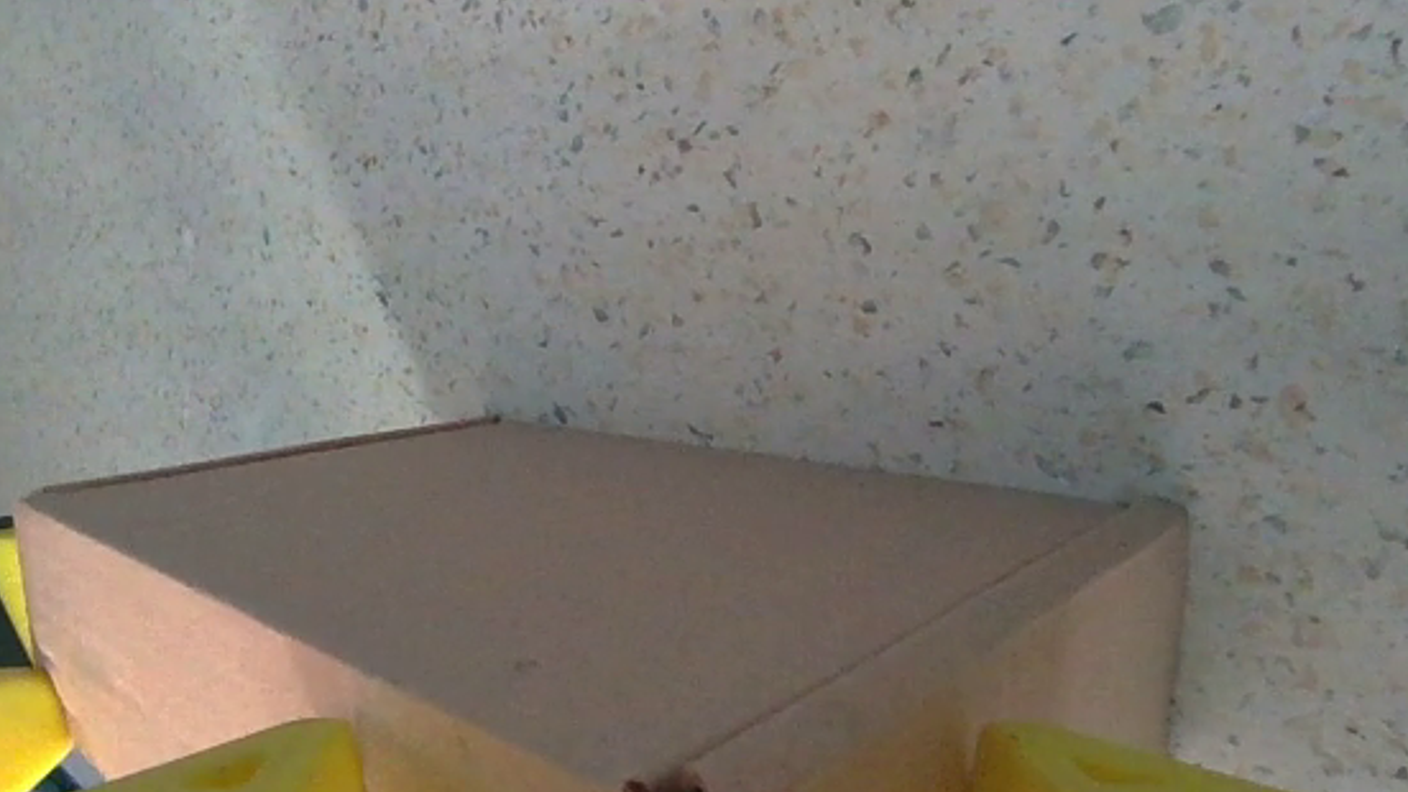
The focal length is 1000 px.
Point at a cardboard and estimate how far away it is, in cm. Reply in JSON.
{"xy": [668, 696], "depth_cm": 8.7}
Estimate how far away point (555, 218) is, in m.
0.21
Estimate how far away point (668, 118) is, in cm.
18.8
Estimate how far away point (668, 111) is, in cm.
18.8
